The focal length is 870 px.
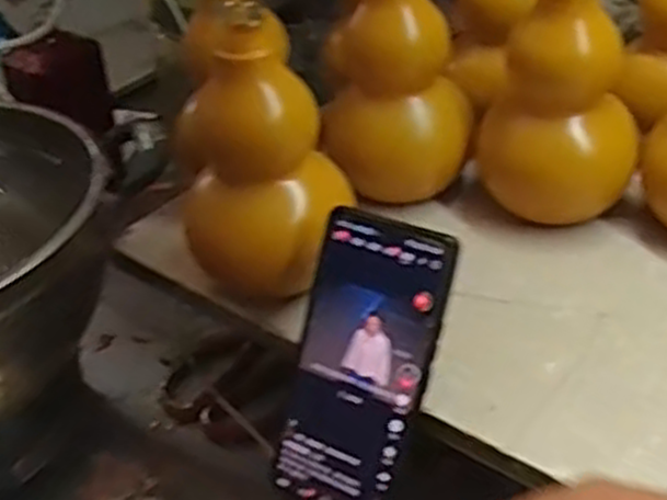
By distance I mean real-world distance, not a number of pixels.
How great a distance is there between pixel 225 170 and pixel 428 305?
0.510 ft

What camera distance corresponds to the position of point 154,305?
733mm

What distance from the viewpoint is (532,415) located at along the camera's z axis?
1.443 ft

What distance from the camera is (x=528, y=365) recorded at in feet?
1.527

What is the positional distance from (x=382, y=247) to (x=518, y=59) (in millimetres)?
155

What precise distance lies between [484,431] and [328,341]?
94 millimetres

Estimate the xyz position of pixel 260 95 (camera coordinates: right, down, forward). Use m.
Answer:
(-0.040, -0.084, 0.473)

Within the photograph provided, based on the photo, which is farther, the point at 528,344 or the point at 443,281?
the point at 528,344

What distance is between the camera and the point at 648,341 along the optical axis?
472 millimetres

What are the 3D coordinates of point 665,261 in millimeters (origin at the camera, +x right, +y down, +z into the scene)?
(204, 7, 527)

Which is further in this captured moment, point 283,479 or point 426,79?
point 426,79

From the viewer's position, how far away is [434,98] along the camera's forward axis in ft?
1.850

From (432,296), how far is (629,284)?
0.151 meters

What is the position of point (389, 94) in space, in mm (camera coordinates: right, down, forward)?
(36, -100, 556)

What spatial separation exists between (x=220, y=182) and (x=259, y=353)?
0.219 m

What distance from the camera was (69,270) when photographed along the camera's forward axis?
20.37 inches

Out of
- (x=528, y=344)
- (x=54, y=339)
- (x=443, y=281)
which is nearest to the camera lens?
(x=443, y=281)

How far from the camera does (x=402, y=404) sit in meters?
0.442

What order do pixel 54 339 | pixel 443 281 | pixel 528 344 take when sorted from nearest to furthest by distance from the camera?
pixel 443 281 → pixel 528 344 → pixel 54 339

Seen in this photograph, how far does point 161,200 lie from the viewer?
2.040 ft

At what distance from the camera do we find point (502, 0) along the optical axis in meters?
0.597

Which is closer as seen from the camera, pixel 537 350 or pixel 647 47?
pixel 537 350

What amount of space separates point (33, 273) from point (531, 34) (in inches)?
12.30
